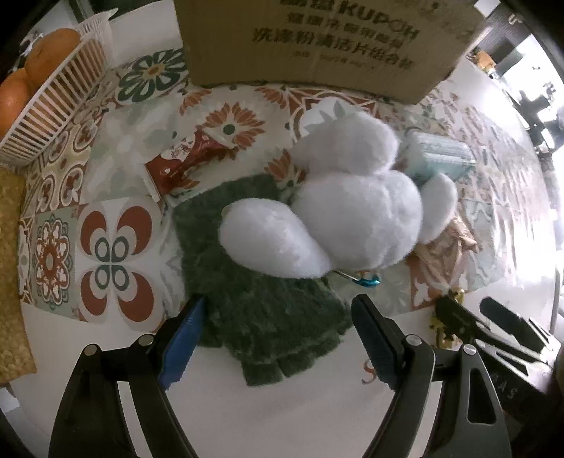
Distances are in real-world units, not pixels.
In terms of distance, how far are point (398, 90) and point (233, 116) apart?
16.1 centimetres

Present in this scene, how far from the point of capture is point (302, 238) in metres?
0.091

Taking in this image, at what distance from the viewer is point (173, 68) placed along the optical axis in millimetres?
152

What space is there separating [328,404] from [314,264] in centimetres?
12.5

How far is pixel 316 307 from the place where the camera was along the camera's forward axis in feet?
0.353

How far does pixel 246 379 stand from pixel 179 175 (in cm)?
13.9

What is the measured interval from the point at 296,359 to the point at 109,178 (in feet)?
0.642

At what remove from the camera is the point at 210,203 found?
119 millimetres

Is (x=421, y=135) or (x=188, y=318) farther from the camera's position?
(x=421, y=135)

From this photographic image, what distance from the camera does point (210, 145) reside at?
128 millimetres

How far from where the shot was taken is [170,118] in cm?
14.4

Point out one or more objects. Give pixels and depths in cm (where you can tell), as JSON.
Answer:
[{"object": "dark green fuzzy glove", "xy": [268, 317], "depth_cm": 10.5}, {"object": "white basket", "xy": [52, 105]}, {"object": "cardboard box", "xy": [317, 42]}, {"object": "woven mat", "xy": [10, 274]}, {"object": "white plush toy", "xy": [356, 204], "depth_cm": 9.1}, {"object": "red packet", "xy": [187, 162], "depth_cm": 12.4}]

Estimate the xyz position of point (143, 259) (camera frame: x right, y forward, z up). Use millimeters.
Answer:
(-94, 130, -14)

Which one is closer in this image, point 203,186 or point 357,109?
point 203,186

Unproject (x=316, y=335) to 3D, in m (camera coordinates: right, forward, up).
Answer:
(0.019, 0.103, -0.050)

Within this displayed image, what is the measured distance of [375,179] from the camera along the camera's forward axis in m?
0.093

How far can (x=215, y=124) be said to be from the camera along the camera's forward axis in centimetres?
14.7
